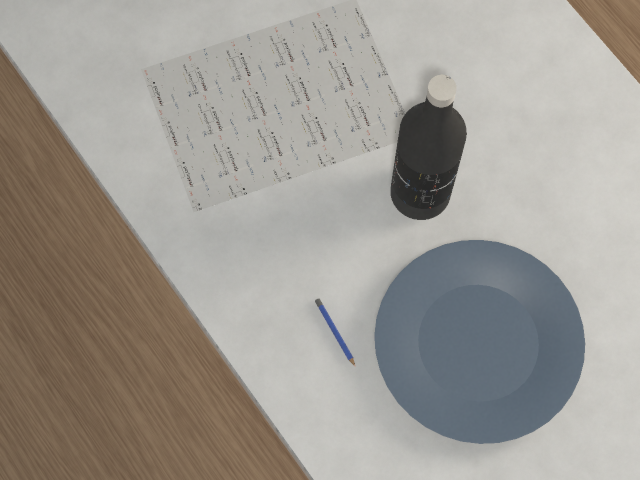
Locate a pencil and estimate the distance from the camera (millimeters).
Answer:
[335,331], 1674 millimeters

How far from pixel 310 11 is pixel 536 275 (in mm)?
459

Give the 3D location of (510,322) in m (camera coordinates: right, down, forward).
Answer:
(0.230, 0.100, 1.682)

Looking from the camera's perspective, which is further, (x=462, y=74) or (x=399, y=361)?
(x=462, y=74)

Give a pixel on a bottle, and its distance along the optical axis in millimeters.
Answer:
(428, 153), 1543 millimeters

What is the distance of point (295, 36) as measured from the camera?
181.1 centimetres

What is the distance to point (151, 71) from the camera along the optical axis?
70.59 inches

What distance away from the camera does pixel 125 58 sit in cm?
179.9

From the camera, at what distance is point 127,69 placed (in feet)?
5.886

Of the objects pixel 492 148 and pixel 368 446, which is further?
pixel 492 148

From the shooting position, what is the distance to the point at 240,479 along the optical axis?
233.5 cm

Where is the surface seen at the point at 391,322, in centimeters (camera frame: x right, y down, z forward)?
(8.6, 9.9, 167.1)

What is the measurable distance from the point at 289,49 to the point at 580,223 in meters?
0.435

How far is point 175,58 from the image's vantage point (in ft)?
5.904

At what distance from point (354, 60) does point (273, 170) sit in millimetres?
185

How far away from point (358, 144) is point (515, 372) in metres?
0.349

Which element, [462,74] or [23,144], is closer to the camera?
[462,74]

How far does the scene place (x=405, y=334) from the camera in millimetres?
1671

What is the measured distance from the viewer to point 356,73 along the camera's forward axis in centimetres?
179.4
